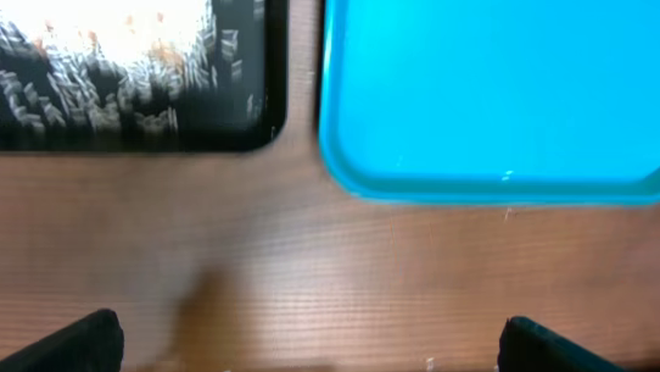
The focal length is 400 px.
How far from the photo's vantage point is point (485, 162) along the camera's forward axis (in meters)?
0.291

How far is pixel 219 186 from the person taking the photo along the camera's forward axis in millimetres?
257

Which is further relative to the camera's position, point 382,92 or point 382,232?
point 382,232

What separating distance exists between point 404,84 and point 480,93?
0.055 metres

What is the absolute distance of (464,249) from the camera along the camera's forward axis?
311 mm

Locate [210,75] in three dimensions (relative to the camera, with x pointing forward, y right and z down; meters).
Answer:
(0.234, -0.072, -0.066)

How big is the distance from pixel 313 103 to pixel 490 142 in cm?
13.0

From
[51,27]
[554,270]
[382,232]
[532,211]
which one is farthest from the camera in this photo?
[554,270]

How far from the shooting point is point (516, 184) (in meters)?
0.300

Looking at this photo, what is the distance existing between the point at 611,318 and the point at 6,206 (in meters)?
0.486

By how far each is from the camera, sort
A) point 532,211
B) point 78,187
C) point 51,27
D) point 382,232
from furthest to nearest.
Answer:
point 532,211, point 382,232, point 78,187, point 51,27

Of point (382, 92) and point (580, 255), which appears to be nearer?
point (382, 92)

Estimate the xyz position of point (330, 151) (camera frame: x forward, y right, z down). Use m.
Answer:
(0.252, 0.000, -0.022)

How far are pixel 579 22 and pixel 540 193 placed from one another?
0.120 m

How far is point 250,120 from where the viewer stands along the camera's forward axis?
247 millimetres

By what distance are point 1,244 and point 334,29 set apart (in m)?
0.246

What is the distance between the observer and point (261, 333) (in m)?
0.295

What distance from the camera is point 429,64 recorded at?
0.261 meters

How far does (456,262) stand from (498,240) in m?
0.038

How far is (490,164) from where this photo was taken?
292 millimetres

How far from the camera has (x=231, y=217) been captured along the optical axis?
0.265 metres

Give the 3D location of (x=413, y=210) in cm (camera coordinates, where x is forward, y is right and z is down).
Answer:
(29.2, 6.1, 1.8)

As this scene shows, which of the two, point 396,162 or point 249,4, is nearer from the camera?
point 249,4
